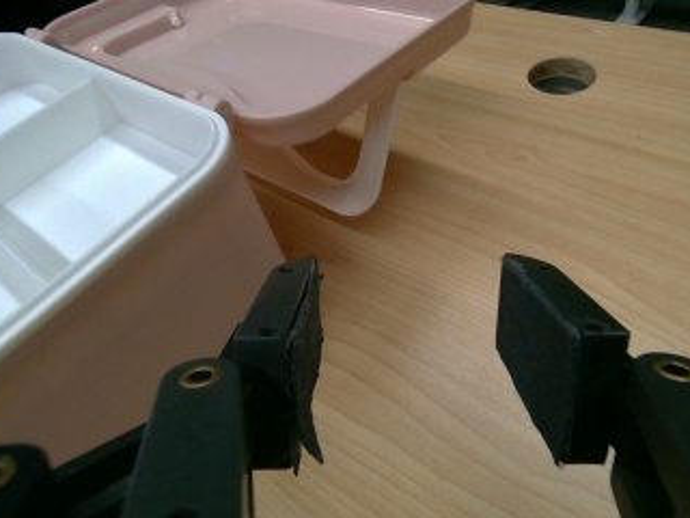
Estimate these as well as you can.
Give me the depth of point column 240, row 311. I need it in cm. Seen from the camera, point column 240, row 311 lies at a depth of 20.1 cm.
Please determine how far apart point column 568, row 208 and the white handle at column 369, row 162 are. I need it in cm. The vector from point column 568, row 208 to the white handle at column 369, row 162 has a length of 12.6 cm.
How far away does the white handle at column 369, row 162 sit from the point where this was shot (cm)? Along the camera's viewing axis, the white handle at column 369, row 162 is 24.6 cm out.
